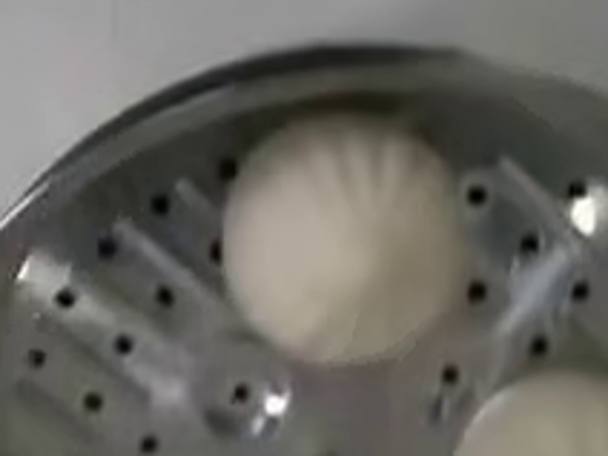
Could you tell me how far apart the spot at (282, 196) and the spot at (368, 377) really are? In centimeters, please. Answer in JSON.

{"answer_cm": 8.3}

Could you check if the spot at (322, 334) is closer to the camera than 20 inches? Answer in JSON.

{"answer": true}

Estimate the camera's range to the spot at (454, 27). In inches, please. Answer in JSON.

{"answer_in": 17.7}

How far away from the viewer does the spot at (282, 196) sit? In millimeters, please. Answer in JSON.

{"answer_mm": 274}

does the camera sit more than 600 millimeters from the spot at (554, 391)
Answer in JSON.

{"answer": false}

